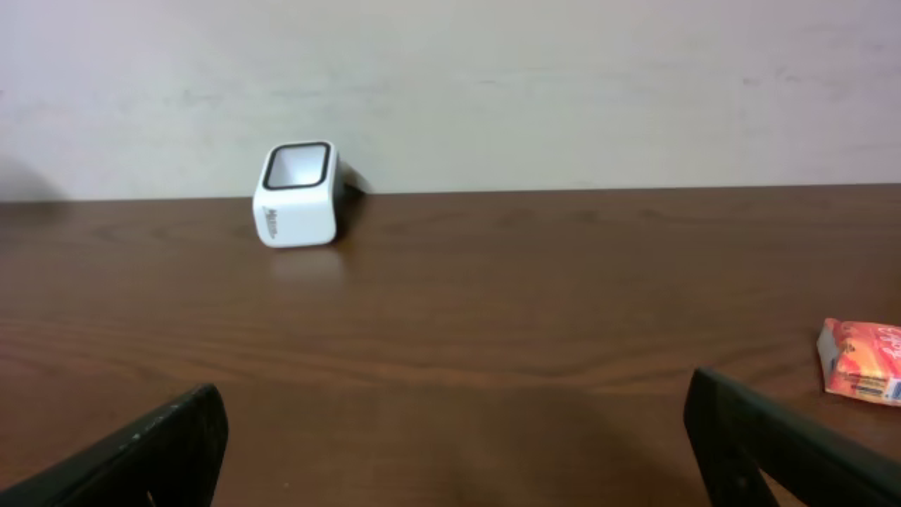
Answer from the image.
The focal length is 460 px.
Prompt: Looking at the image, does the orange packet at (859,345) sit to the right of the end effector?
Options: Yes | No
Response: Yes

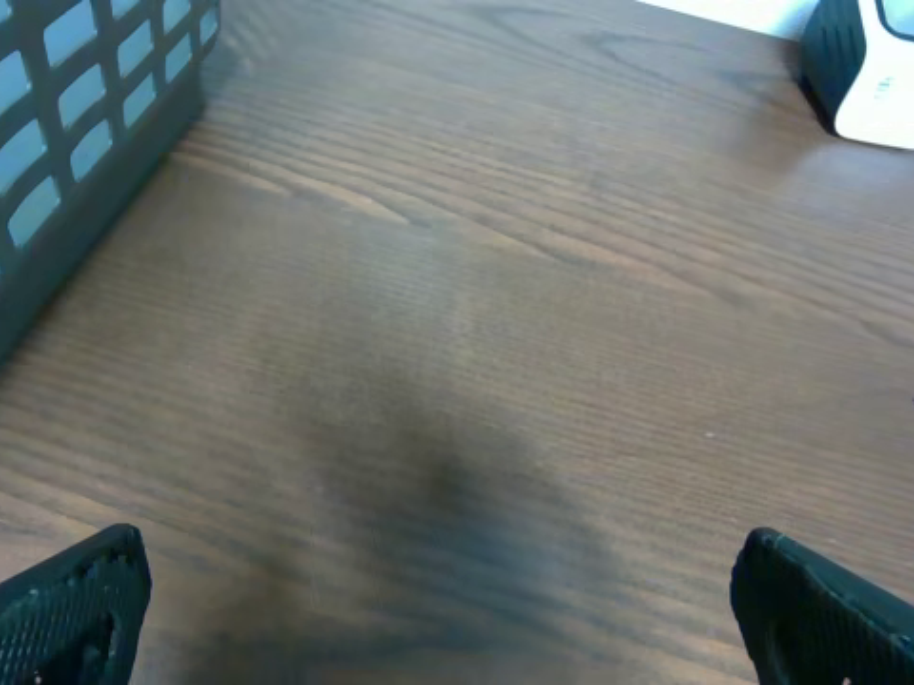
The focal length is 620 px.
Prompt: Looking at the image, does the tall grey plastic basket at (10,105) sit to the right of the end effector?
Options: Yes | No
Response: No

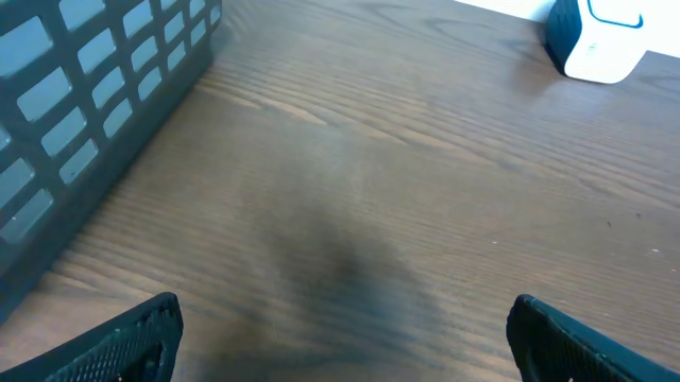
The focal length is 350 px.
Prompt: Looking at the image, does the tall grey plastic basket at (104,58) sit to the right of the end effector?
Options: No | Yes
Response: No

